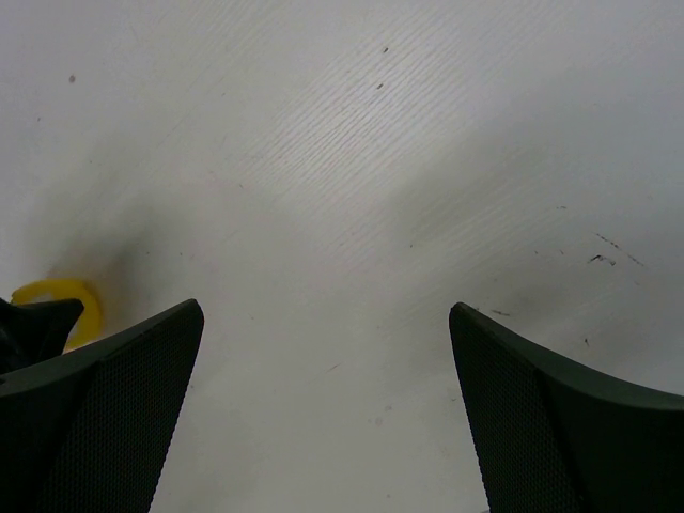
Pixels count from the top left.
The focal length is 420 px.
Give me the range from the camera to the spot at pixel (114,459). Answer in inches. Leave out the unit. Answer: 3.7
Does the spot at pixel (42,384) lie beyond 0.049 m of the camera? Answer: yes
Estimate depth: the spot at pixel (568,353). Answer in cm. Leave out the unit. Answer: 27.1
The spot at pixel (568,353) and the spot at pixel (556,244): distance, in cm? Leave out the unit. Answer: 7.3
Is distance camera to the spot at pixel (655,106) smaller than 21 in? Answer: yes
